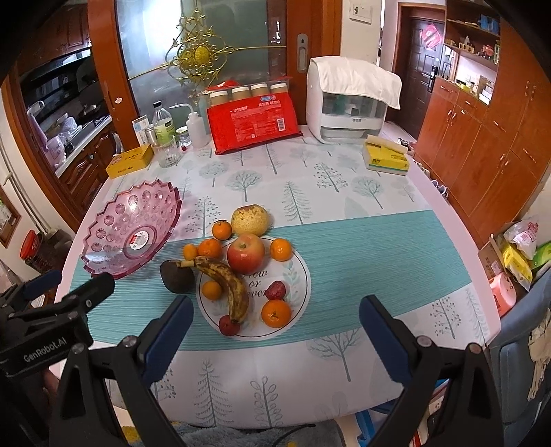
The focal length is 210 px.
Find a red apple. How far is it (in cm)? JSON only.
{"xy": [246, 252], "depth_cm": 33.8}
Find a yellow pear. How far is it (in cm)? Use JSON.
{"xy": [250, 220], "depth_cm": 38.2}
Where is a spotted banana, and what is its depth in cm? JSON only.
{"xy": [226, 284], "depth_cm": 33.1}
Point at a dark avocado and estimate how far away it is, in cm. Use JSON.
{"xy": [177, 276], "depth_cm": 31.4}
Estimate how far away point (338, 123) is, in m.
0.569
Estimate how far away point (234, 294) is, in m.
0.315
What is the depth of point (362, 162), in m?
0.585
